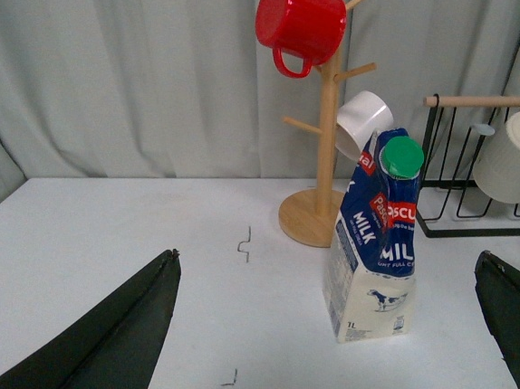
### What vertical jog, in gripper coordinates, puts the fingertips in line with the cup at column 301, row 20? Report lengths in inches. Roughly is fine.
1 in up.

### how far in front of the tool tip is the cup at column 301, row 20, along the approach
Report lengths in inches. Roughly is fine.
About 11 in.

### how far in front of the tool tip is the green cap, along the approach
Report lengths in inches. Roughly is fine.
About 6 in.

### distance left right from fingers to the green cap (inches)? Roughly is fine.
3 in right.

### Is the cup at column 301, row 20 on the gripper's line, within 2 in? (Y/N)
Y.

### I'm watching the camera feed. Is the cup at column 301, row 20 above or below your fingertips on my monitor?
Above.

